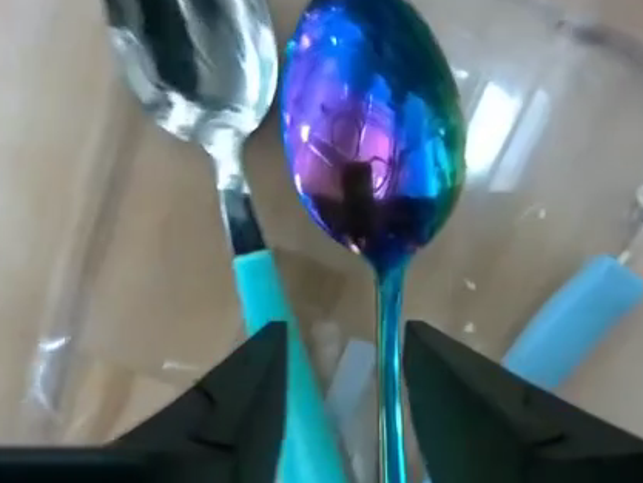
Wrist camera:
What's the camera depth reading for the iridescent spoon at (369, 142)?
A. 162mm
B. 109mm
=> B
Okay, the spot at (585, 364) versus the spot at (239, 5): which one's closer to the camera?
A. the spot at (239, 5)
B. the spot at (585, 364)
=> A
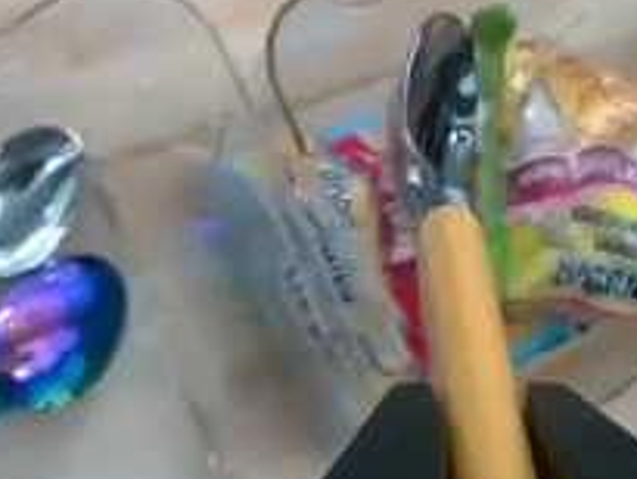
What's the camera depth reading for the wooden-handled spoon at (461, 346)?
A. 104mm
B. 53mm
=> A
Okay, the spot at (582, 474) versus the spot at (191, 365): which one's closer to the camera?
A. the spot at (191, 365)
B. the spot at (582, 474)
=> B
